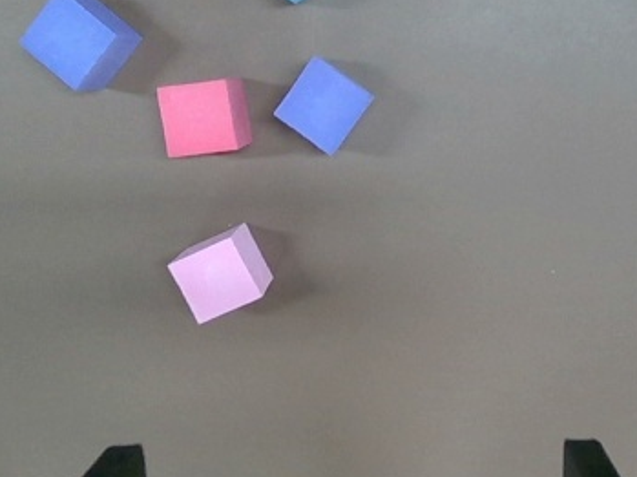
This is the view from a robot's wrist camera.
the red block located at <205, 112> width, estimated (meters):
0.071
